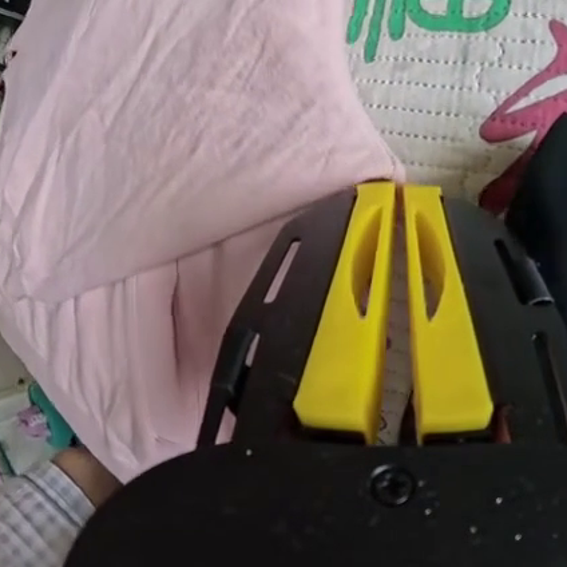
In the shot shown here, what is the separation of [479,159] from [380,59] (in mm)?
76

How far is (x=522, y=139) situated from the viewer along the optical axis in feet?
0.431

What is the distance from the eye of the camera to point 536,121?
0.412ft

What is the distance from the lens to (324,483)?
2.16 inches

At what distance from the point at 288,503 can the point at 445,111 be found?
16.6 cm

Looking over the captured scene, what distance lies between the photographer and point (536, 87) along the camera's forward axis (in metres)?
0.122

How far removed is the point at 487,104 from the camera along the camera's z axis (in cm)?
13.8

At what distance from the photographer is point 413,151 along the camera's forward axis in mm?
164

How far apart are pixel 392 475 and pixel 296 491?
0.048 ft

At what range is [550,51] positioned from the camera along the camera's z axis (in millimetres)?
114

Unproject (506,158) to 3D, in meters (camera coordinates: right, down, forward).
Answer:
(0.096, -0.053, 0.138)

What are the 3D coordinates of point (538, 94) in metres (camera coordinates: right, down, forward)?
(0.108, -0.080, 0.122)

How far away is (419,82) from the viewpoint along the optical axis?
0.155 meters

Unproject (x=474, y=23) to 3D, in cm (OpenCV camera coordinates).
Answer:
(8.5, -12.2, 13.2)

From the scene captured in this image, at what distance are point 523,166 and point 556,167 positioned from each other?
4.5 cm

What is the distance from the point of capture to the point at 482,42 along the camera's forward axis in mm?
132

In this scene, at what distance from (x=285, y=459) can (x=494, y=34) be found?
183 mm
